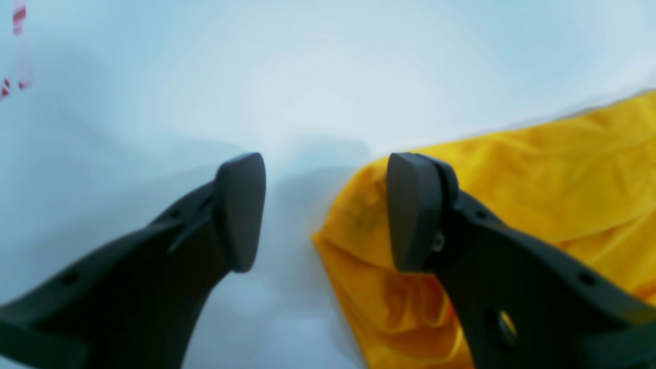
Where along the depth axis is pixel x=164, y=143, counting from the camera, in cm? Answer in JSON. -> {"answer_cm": 13.2}
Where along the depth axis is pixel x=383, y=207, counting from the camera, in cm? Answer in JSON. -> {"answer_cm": 11.2}
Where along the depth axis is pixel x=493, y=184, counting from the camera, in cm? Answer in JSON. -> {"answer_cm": 12.3}
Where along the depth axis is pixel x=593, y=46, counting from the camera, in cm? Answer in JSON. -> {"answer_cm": 13.0}
